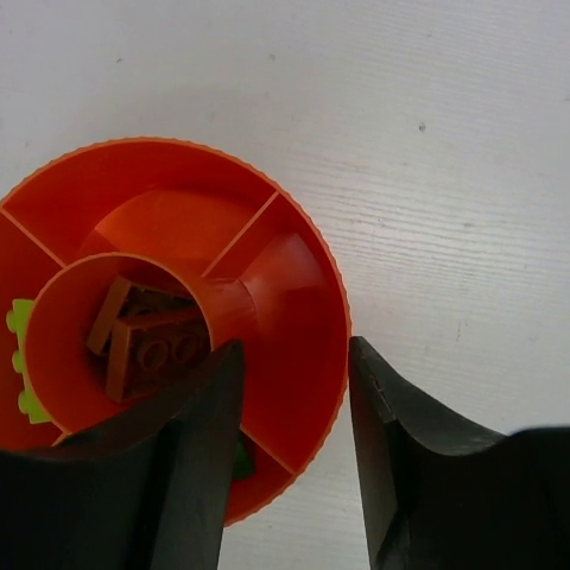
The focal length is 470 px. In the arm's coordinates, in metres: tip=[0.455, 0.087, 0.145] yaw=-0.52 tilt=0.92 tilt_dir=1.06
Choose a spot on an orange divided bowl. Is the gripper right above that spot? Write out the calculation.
Orange divided bowl: pixel (152, 210)
Spot straight below the gripper: (305, 334)
Error right in the image ≈ -0.077 m
Error up in the image ≈ 0.063 m
Image right, in the arm's axes = (cos(yaw), sin(yaw)) = (cos(-0.52), sin(-0.52)) = (0.868, -0.497)
Image up, in the arm's axes = (-sin(yaw), cos(yaw)) = (0.497, 0.868)
Move = error right * image right + error up * image up = -0.077 * (0.868, -0.497) + 0.063 * (0.497, 0.868) = (-0.036, 0.093) m
New position = tip + move = (0.455, 0.087) + (-0.036, 0.093) = (0.419, 0.180) m
Length of the move = sqrt((-0.036)^2 + 0.093^2) = 0.100 m
Lined up (within 0.02 m)? 0.100 >= 0.02, so no
